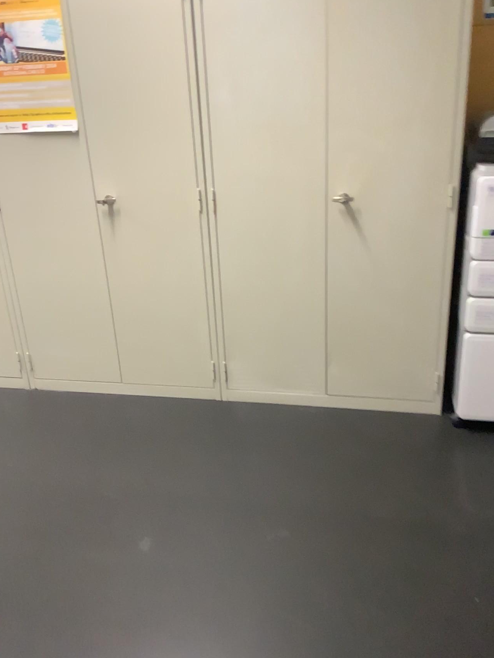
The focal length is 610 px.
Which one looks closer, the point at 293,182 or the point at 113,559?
the point at 113,559

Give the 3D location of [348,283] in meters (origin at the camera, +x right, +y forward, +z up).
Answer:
(0.43, 2.59, 0.19)

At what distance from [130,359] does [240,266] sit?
742 mm

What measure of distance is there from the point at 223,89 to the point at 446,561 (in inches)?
73.3

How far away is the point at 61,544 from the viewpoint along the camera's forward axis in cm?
205

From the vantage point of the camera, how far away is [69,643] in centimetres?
168

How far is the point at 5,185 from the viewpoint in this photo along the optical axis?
9.06 feet

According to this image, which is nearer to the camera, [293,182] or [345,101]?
[345,101]

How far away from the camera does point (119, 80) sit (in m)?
2.46

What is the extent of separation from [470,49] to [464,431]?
162 centimetres

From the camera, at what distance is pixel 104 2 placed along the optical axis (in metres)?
2.36

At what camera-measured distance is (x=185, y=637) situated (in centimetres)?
168

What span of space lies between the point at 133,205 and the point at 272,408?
1104 millimetres

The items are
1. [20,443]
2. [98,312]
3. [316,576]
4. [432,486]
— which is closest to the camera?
[316,576]

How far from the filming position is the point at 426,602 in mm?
1748

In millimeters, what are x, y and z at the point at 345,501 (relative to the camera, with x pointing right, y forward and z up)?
(347, 2175, -607)

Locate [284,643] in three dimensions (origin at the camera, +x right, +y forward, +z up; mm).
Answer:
(100, 1648, -835)

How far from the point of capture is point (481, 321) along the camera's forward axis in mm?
2407

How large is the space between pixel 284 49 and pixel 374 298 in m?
1.05

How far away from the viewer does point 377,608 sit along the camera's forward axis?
1.74 meters

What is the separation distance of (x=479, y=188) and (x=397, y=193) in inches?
12.0

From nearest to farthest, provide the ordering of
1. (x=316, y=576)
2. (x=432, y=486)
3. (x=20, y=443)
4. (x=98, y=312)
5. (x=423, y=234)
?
(x=316, y=576) → (x=432, y=486) → (x=423, y=234) → (x=20, y=443) → (x=98, y=312)
